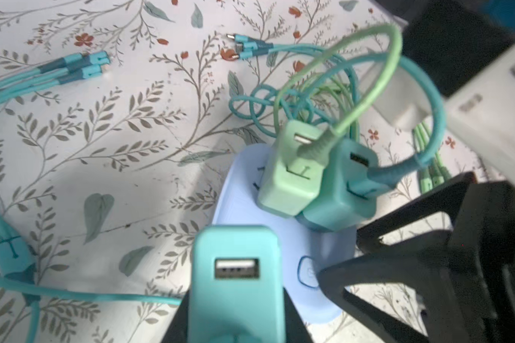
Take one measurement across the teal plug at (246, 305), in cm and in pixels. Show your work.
Actual size ≈ 2.5 cm
Endpoints: (189, 305), (283, 305)
Size in pixels = 283 − 189 = 94 px
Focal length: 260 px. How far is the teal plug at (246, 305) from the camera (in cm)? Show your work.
Distance = focal length × actual size / size in pixels = 260 × 2.5 / 94 = 6.9 cm
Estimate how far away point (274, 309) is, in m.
0.07
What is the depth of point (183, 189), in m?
0.19
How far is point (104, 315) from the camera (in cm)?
15.6
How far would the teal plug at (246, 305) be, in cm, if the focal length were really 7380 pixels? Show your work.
Distance = focal length × actual size / size in pixels = 7380 × 2.5 / 94 = 196.3 cm
